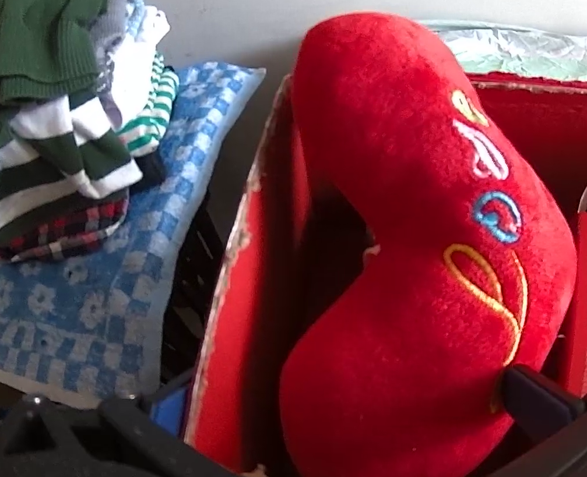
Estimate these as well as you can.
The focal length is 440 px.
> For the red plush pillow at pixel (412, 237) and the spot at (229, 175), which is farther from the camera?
The spot at (229, 175)
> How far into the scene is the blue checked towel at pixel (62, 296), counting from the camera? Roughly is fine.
33 centimeters
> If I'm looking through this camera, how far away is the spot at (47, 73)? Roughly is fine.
26 centimeters
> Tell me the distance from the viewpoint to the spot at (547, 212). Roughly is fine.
14 centimeters
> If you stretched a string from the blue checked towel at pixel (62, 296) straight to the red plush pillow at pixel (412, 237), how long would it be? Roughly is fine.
31 centimeters
